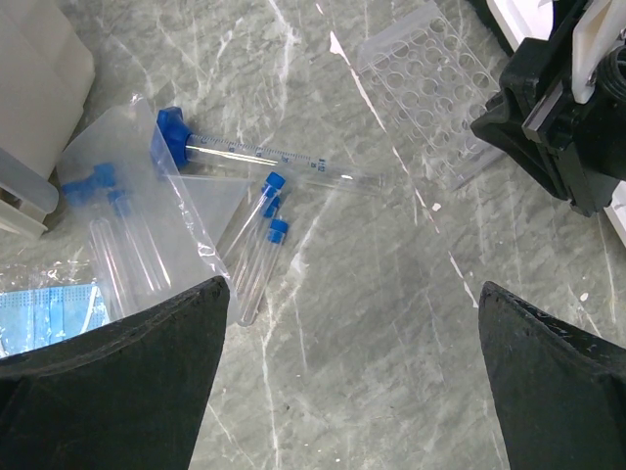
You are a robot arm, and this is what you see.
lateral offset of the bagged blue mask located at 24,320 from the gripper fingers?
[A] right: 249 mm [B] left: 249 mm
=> [B] left: 249 mm
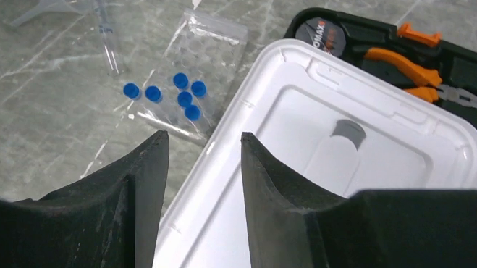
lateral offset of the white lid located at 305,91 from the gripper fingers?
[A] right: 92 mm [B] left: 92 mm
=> [A] right: 92 mm
